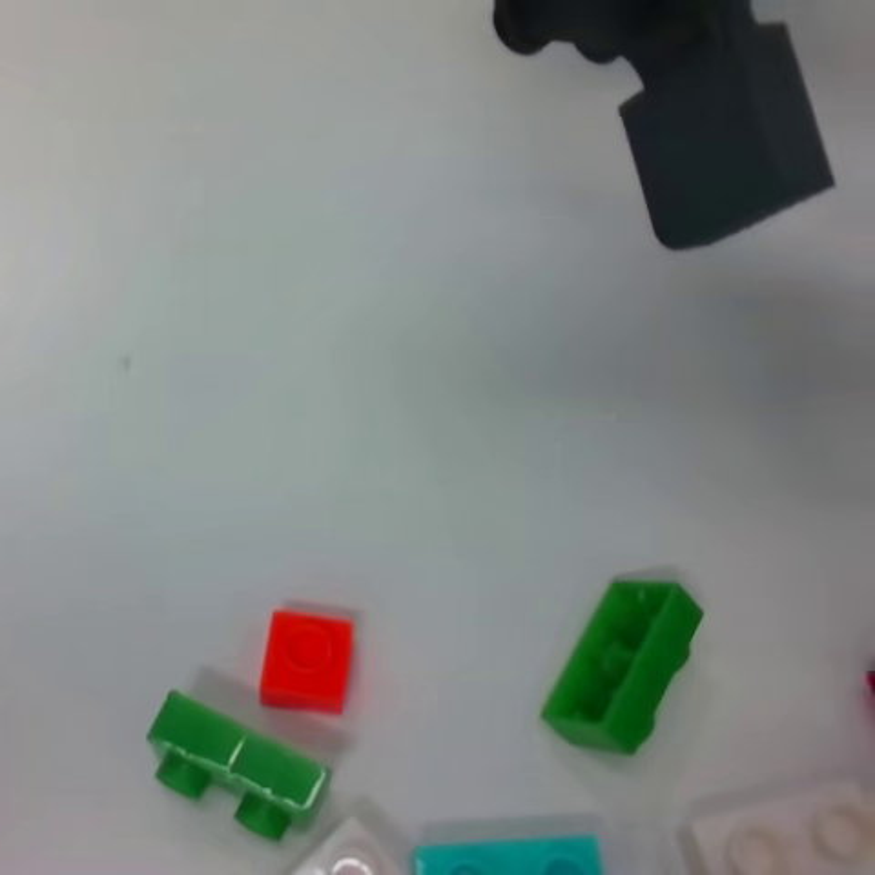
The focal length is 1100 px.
Hey, can you tell me if the green block at pixel (602, 706) is narrower than 4 cm? Answer: Yes.
As seen in the frame, should the teal block at pixel (553, 848) be carried up or down to reach the green block at pixel (602, 706)? Answer: Up.
